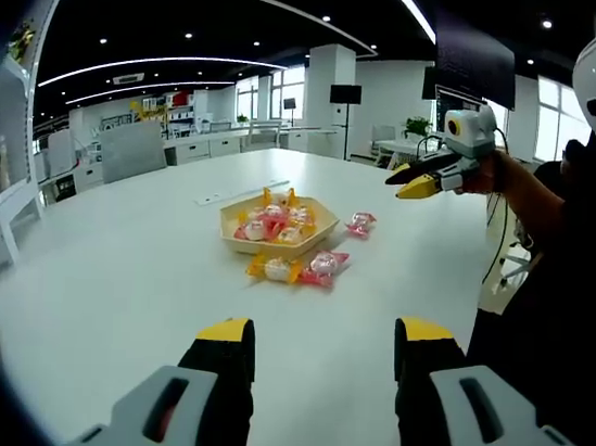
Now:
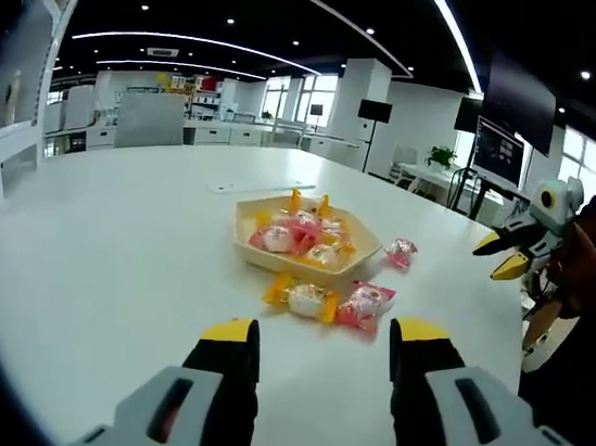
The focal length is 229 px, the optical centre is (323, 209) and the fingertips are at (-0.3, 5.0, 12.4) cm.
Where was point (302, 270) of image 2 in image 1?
[273, 248]
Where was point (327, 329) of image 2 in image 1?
[296, 288]
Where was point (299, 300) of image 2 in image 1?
[272, 270]
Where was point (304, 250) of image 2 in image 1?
[276, 234]
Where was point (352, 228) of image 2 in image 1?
[315, 211]
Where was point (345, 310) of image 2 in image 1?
[307, 273]
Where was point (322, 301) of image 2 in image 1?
[288, 267]
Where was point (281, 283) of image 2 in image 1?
[258, 260]
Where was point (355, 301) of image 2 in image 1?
[315, 265]
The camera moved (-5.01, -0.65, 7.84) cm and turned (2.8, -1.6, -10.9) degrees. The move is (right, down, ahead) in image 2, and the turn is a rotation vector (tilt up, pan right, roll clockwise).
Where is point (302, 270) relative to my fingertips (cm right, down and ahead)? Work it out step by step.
Same point in image 1: (273, 248)
Lens distortion: too large to triangulate
Estimated depth ≈ 22.4 cm
Right of the camera = (x - centre x) * depth / focal length = (302 - 323) * 22.4 / 229 = -2.1 cm
Down from the camera = (y - centre y) * depth / focal length = (270 - 209) * 22.4 / 229 = 6.0 cm
From the fingertips = (right, down, depth) - fingertips = (-2.1, 6.0, 22.4) - (-0.3, 5.0, 12.4) = (-1.8, 1.0, 10.0) cm
If I closed now, would that point be between the fingertips? no
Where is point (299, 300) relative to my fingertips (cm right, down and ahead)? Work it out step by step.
Same point in image 1: (272, 270)
Lens distortion: too large to triangulate
Estimated depth ≈ 19.6 cm
Right of the camera ≈ -2.2 cm
Down from the camera ≈ 8.2 cm
From the fingertips = (right, down, depth) - fingertips = (-2.2, 8.2, 19.6) - (-0.3, 5.0, 12.4) = (-1.9, 3.2, 7.2) cm
If I closed now, would that point be between the fingertips? no
